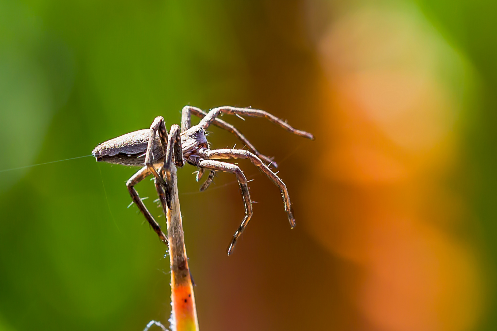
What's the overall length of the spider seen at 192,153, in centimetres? around 2.3 centimetres
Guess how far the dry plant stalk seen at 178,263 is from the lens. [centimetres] around 3.7 centimetres
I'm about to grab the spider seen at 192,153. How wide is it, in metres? around 0.014 metres
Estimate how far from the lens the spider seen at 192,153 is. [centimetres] around 4.4 centimetres
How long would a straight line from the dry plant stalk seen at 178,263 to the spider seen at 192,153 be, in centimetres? around 1.2 centimetres
